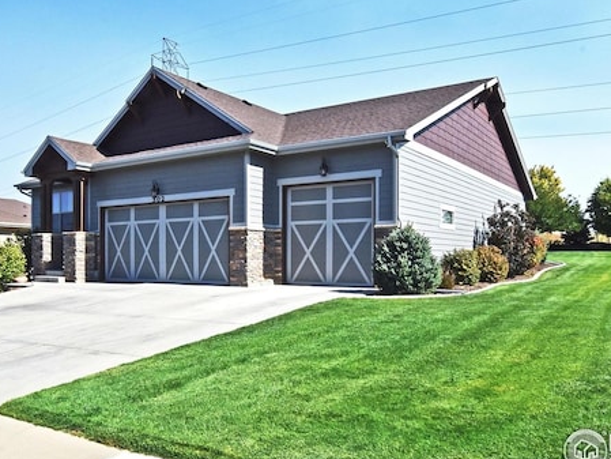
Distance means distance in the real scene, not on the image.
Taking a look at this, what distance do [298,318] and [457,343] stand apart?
3.46 metres

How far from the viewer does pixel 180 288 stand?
16.9 m

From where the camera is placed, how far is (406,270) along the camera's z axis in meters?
13.7

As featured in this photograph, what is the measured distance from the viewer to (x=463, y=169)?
20.0 m

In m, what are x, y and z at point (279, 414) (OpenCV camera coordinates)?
(-0.25, 1.77, 5.69)

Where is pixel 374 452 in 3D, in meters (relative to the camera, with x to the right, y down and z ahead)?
(0.54, 1.75, 4.69)

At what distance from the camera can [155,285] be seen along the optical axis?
1819 cm

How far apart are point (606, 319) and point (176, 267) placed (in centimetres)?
1301

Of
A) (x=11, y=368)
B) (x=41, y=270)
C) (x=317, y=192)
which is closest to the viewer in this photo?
(x=11, y=368)

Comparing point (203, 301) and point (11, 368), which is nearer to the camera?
point (11, 368)

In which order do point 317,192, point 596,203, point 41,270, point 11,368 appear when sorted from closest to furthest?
point 11,368 → point 317,192 → point 41,270 → point 596,203

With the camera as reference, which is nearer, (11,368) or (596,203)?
(11,368)

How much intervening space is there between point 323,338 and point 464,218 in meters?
12.6

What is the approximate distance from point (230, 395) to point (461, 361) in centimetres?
283

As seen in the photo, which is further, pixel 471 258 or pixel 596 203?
pixel 596 203

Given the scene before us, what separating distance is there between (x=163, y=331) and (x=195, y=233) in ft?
27.2

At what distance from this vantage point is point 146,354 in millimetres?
8804

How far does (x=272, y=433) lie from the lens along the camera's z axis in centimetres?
521

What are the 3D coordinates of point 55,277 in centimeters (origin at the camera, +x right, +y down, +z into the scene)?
(-894, 170, 2086)

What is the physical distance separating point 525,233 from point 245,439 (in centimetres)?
1807

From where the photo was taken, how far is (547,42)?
19.6 m

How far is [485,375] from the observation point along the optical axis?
21.6ft

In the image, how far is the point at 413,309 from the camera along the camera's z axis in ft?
36.7
